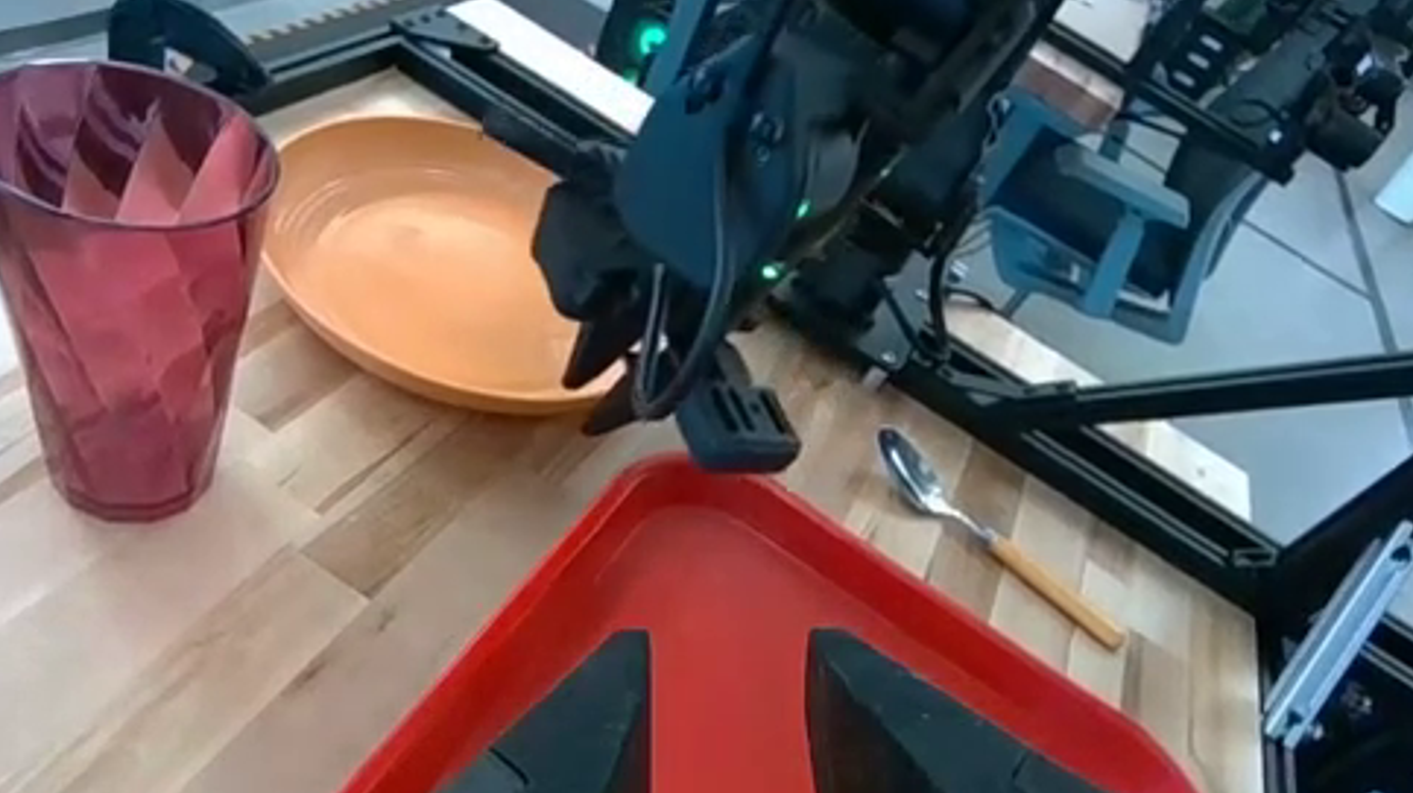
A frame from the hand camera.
Which direction, left or right, would a camera pan that heads away from the cup? Right.
In the camera image, which way should you not move to go from the cup toward the orange handle, left or right? Left.
If the photo is trimmed a little at a time from the top, which of the cup or the orange handle gets cut off first? The cup.
Suppose a haze effect is added that grows stronger toward the bottom of the picture; which of the cup or the orange handle looks hazier? The orange handle.
Imagine arms parked at each side of the frame. Which arm, right or left, would need to stretch less to reach the orange handle? Right.
